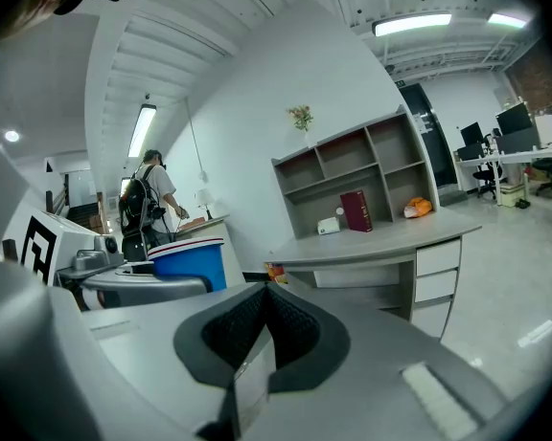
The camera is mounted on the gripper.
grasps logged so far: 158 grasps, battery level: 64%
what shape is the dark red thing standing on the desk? a flat rectangle
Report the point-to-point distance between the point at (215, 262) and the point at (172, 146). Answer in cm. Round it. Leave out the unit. 274
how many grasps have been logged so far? 158 grasps have been logged so far.
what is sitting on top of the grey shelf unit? a plant with yellowish flowers
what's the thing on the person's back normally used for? it's a backpack, used for carrying your stuff around.
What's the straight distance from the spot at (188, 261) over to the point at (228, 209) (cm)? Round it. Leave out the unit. 149
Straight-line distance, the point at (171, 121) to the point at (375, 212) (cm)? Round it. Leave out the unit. 305
